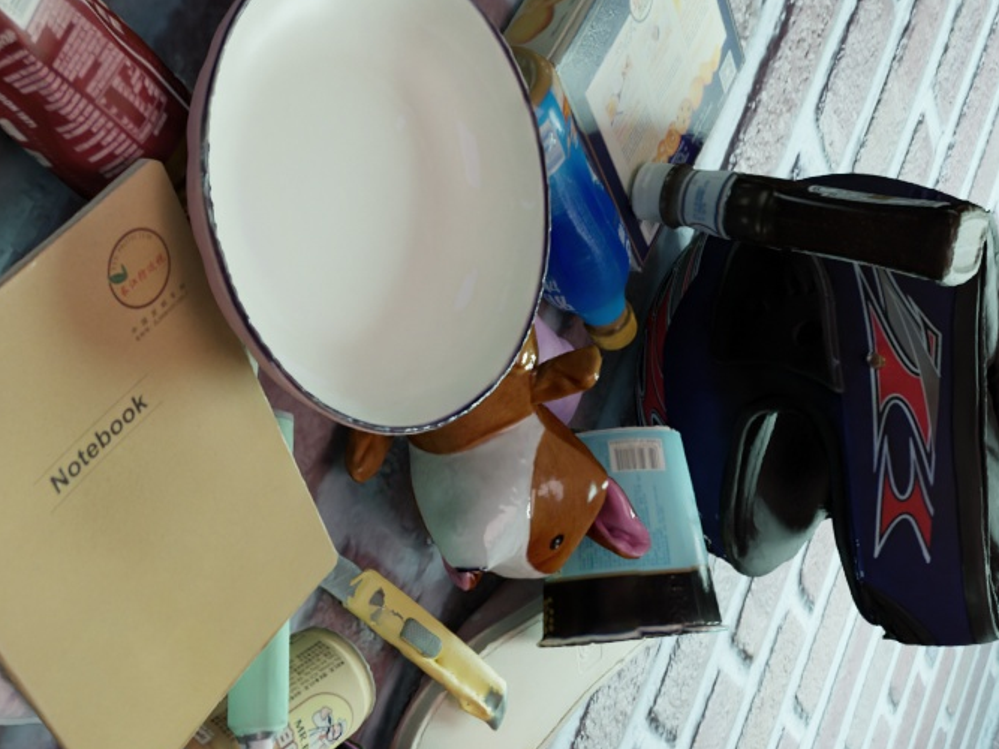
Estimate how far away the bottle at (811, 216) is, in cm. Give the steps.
Edge pixels: (634, 180), (986, 250)
Real size: about 20.2 cm
Size in the image = sqrt((986 - 634)^2 + (250 - 180)^2) = 359 px
Focal length: about 1370 px
Depth = focal length * real size / size in the image = 1370 * 20.2 / 359 = 77.1 cm
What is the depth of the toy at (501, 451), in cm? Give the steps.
Edge pixels: (346, 448), (597, 380)
Real size: about 13.1 cm
Size in the image = sqrt((597 - 346)^2 + (448 - 380)^2) = 260 px
Depth = focal length * real size / size in the image = 1370 * 13.1 / 260 = 69.0 cm
